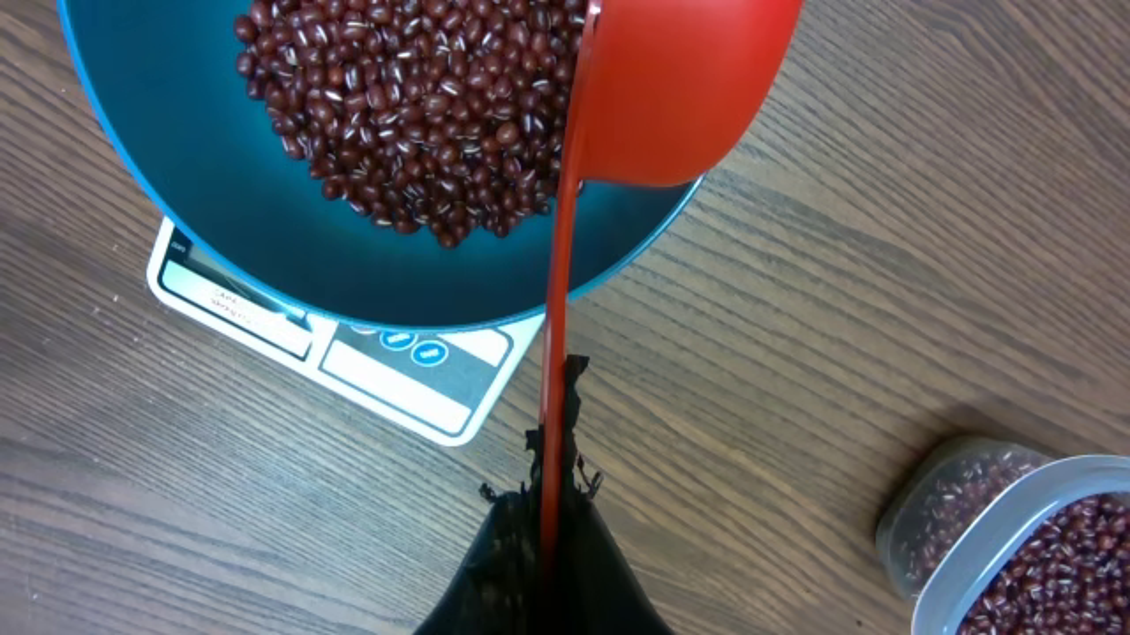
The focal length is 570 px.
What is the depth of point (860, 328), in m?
0.262
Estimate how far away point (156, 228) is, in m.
0.246
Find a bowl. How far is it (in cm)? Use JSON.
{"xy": [378, 279], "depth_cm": 17.6}
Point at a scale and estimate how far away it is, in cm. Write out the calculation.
Location: (429, 380)
Edge pixels: (155, 293), (506, 384)
Size in pixels = √((506 − 155)² + (384 − 293)²) = 363 px
Real size ≈ 15.1 cm
Depth = focal length × real size / size in pixels = 570 × 15.1 / 363 = 23.7 cm
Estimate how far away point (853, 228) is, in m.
0.252
